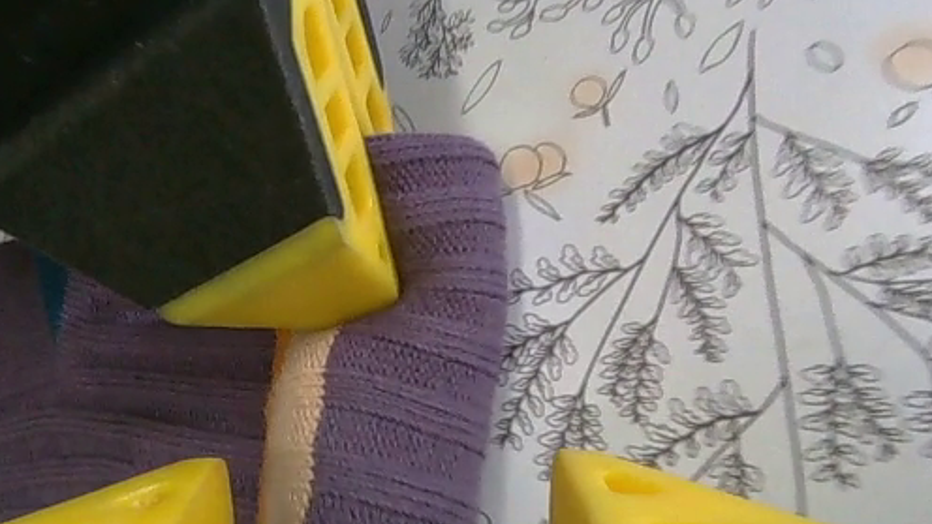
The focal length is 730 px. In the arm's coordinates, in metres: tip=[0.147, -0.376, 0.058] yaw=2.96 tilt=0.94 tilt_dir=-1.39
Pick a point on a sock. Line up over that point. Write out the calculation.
Sock: pixel (378, 400)
Going straight down, the gripper lands at: (459, 498)
Error right in the image: about -0.009 m
Error up in the image: about 0.016 m
Image right, in the arm's axes = (cos(yaw), sin(yaw)) = (cos(2.96), sin(2.96)) = (-0.984, 0.181)
Image up, in the arm's axes = (-sin(yaw), cos(yaw)) = (-0.181, -0.984)
Move = error right * image right + error up * image up = -0.009 * (-0.984, 0.181) + 0.016 * (-0.181, -0.984) = (0.006, -0.017) m
New position = tip + move = (0.147, -0.376) + (0.006, -0.017) = (0.153, -0.393) m
Distance to move = sqrt(0.006^2 + (-0.017)^2) = 0.018 m
Already lined up (within 0.02 m)? 0.018 < 0.02, so yes
